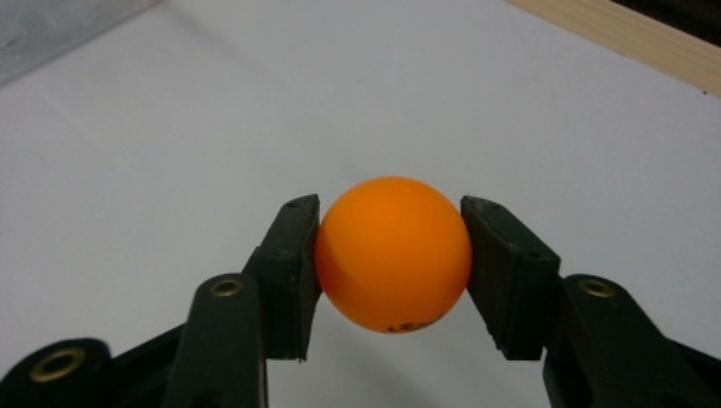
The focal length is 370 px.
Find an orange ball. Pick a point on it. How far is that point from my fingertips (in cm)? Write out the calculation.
Where the fingertips would meet: pixel (389, 225), depth ≈ 11.2 cm
Orange ball: pixel (393, 242), depth ≈ 7.8 cm
Ahead = object depth − fingertip depth = 7.8 − 11.2 = -3.4 cm
Right of the fingertips ≈ -0.2 cm
Down from the fingertips ≈ 0.2 cm
Distance = √(ahead² + right² + down²) = √((-3.4)² + (-0.2)² + 0.2²) = 3.4 cm
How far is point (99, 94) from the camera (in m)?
0.23
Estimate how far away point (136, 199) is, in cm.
19.5
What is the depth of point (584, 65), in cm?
24.3
